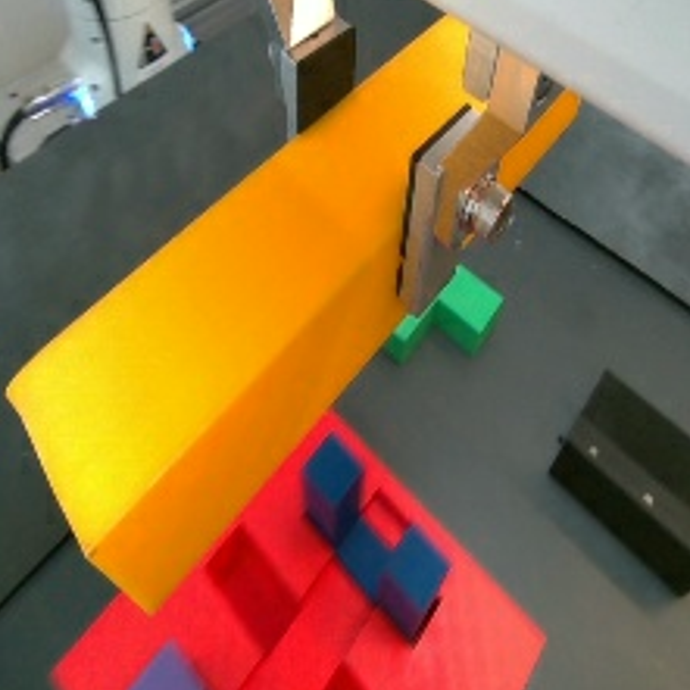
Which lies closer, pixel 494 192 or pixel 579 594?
pixel 494 192

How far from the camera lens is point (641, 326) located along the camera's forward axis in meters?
0.517

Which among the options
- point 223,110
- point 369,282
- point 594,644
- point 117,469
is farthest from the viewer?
point 223,110

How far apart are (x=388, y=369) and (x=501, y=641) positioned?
0.214 metres

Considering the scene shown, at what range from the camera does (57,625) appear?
1.230 feet

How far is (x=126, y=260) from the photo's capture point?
418 mm

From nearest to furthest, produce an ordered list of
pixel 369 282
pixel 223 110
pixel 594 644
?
pixel 369 282, pixel 594 644, pixel 223 110

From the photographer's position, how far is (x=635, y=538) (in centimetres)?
39.9

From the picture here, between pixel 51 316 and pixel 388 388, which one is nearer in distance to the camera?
pixel 51 316

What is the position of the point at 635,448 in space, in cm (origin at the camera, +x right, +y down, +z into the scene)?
(25.8, 6.9, 43.8)

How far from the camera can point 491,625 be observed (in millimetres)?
331

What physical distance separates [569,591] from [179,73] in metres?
0.473

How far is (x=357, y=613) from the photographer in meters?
0.342

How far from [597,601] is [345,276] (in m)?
0.367

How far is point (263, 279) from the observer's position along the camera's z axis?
132 millimetres

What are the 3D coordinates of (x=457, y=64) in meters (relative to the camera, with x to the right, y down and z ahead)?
(0.040, -0.076, 0.174)

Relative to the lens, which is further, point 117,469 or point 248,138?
point 248,138

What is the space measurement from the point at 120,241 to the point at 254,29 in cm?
20.8

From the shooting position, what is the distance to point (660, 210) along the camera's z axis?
529mm

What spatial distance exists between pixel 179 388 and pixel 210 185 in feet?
1.217

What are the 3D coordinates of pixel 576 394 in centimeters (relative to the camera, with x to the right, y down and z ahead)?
(22.4, 3.6, 47.7)

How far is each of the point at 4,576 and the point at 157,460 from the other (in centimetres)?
36.5

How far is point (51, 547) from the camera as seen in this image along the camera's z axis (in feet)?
1.288
